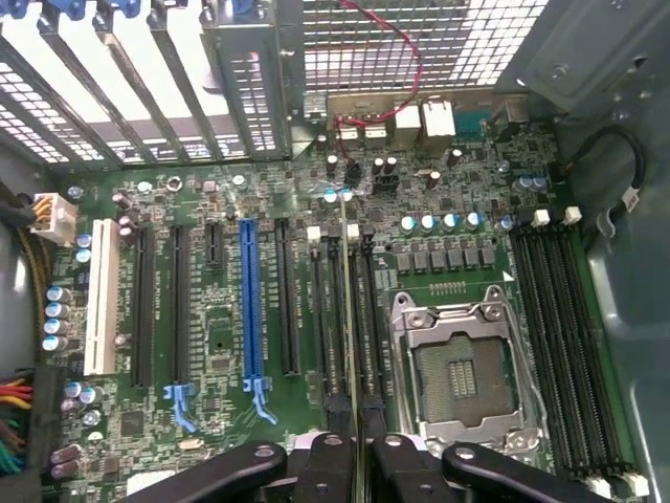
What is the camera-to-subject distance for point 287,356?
0.222 metres

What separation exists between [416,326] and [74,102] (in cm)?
20.6

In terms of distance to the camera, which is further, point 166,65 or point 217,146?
point 217,146

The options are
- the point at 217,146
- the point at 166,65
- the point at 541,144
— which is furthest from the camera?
the point at 541,144

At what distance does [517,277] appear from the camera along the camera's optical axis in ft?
0.816

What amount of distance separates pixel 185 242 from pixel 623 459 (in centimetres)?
27.4

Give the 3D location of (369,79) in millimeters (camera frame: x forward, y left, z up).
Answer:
(225, -19, 97)

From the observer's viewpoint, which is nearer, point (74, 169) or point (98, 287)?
point (98, 287)

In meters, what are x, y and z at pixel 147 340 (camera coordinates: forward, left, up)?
(0.229, 0.104, -0.047)

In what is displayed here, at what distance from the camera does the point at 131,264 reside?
0.787 feet

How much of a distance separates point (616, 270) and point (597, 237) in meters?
0.022

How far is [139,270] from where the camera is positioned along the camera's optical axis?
0.775 ft

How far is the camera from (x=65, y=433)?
21.5cm

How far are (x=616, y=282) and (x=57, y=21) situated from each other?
0.987 feet

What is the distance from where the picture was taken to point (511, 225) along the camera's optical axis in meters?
0.249

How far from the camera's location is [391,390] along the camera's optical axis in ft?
0.744

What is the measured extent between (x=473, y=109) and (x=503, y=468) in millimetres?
225

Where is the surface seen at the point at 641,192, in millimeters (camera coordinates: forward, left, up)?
(213, -160, 33)

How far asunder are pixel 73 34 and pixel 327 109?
128 mm

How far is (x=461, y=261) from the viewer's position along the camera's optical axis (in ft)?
0.800

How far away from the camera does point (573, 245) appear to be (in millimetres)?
253

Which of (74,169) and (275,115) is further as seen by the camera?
(74,169)

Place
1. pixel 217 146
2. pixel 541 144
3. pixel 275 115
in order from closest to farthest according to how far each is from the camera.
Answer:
1. pixel 275 115
2. pixel 217 146
3. pixel 541 144
